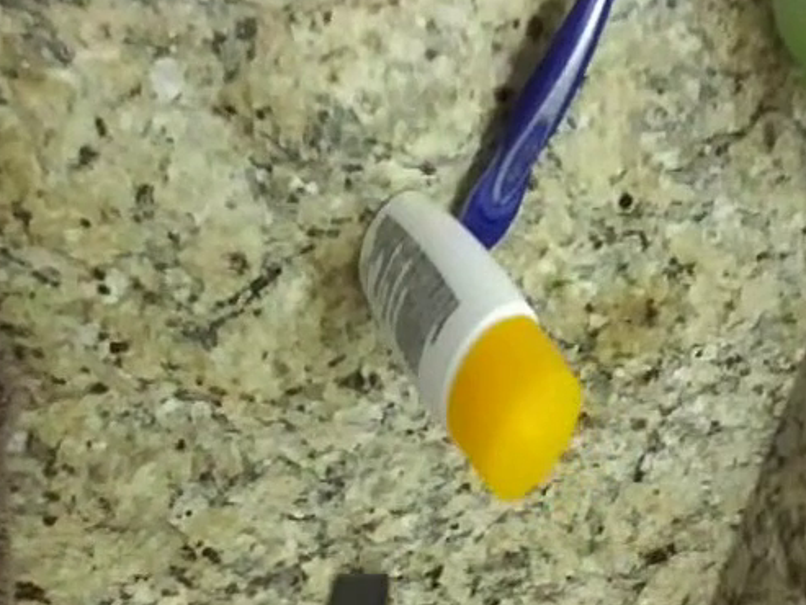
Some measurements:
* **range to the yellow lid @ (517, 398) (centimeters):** 27.6
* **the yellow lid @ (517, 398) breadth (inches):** 1.3
